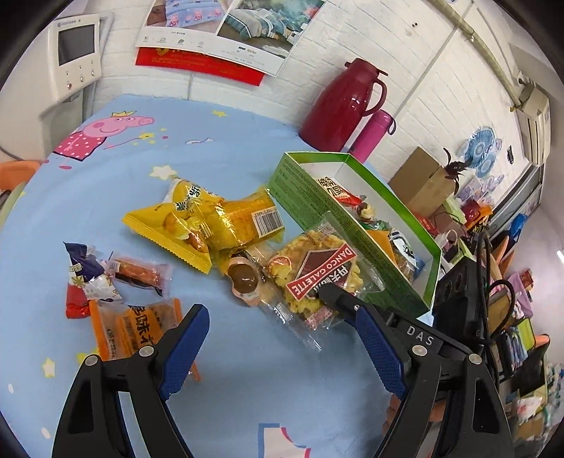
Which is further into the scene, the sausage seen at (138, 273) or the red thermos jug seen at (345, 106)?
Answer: Of the sausage seen at (138, 273) and the red thermos jug seen at (345, 106), the one with the larger depth is the red thermos jug.
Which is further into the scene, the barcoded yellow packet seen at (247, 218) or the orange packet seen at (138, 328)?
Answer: Of the barcoded yellow packet seen at (247, 218) and the orange packet seen at (138, 328), the one with the larger depth is the barcoded yellow packet.
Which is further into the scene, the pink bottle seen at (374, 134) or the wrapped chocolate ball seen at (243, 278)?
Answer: Of the pink bottle seen at (374, 134) and the wrapped chocolate ball seen at (243, 278), the one with the larger depth is the pink bottle.
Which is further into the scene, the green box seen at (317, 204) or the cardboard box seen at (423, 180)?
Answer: Of the green box seen at (317, 204) and the cardboard box seen at (423, 180), the one with the larger depth is the cardboard box.
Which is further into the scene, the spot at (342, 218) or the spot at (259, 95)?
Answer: Of the spot at (342, 218) and the spot at (259, 95), the one with the larger depth is the spot at (259, 95).
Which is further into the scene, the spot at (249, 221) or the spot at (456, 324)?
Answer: Of the spot at (249, 221) and the spot at (456, 324), the one with the larger depth is the spot at (249, 221).
